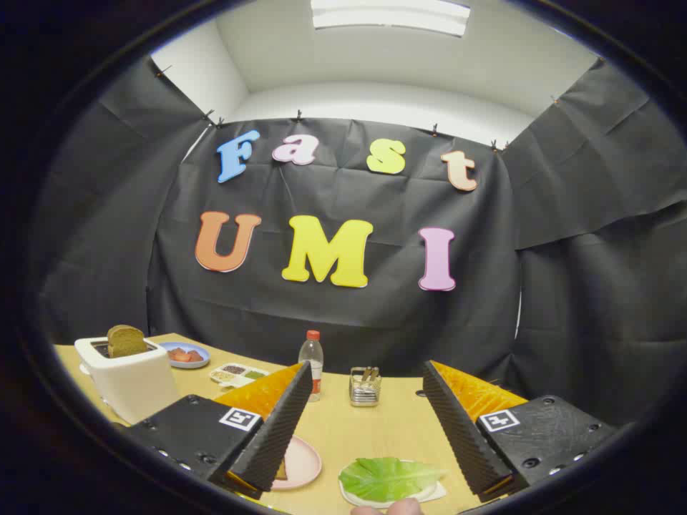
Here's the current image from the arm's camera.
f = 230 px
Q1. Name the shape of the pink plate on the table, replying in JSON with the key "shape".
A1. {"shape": "round"}

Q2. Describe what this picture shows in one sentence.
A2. A wide-angle view past two black and orange gripper jaws shows a table with a white toaster holding bread, a bottle, plates of food and a green leaf, in front of black curtains with colourful letters spelling "Fast UMI".

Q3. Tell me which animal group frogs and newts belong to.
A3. Amphibians

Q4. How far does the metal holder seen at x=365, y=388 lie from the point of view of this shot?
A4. 49.0 centimetres from the camera.

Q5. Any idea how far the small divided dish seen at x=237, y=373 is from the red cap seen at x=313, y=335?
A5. Looks like 32.3 centimetres.

